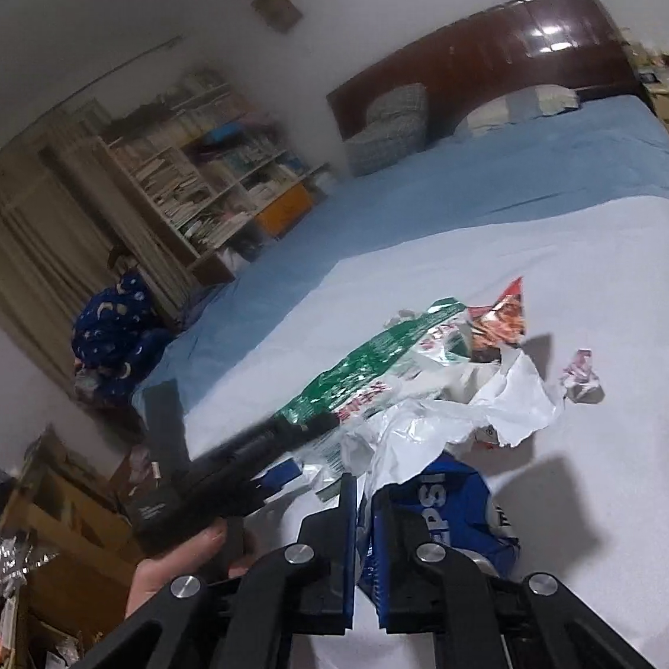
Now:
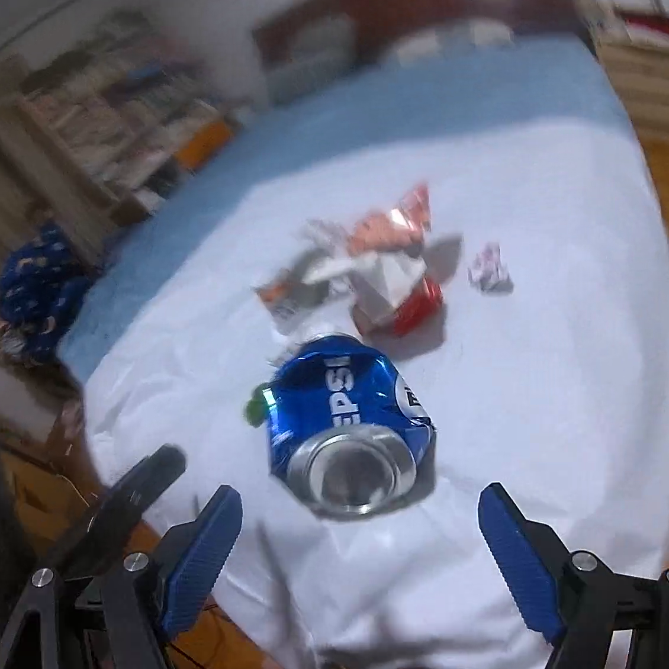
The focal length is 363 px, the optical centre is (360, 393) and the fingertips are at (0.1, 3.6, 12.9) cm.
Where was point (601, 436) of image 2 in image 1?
out of view
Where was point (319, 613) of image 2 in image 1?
out of view
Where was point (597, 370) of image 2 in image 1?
out of view
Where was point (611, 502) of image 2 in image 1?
out of view
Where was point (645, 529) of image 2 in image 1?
out of view
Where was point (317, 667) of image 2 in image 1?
out of view
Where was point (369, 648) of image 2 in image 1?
out of view
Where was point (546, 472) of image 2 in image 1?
[625, 592]
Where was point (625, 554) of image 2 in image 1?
out of view
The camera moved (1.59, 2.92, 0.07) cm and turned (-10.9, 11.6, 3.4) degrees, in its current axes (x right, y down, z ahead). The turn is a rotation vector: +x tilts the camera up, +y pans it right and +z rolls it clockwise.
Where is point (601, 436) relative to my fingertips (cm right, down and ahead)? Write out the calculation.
Same point in image 1: out of view, so can't triangulate
Depth: about 18.8 cm
Right of the camera: about 14.9 cm
Down from the camera: about 2.6 cm
Offset = (right, down, depth) - fingertips = (14.9, 2.6, 18.8) - (0.1, 3.6, 12.9) = (14.8, -1.0, 5.9) cm
Between the fingers? no
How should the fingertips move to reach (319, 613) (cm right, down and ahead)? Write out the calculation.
Same point in image 1: out of view, so can't triangulate
Depth: about 20.5 cm
Right of the camera: about -2.7 cm
Down from the camera: about 14.3 cm
Offset = (right, down, depth) - fingertips = (-2.7, 14.3, 20.5) - (0.1, 3.6, 12.9) = (-2.8, 10.7, 7.6) cm
Between the fingers? no
